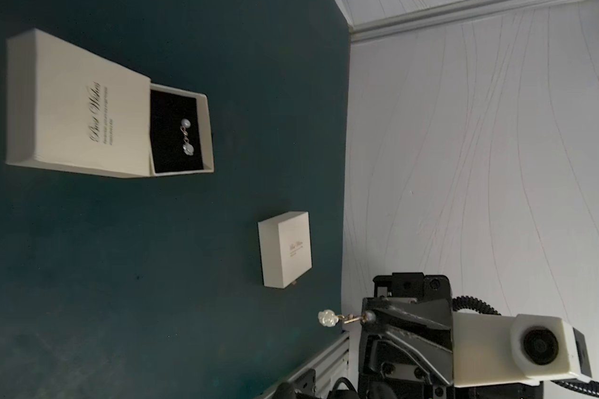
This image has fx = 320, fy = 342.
Quick check: the jewelry box at pixel (76, 106) wider than 6 centimetres? Write 1 for yes and 0 for no.
1
From the camera, how far is the jewelry box at pixel (76, 106)? Give it in cm. No need to be exact.
22 centimetres from the camera.
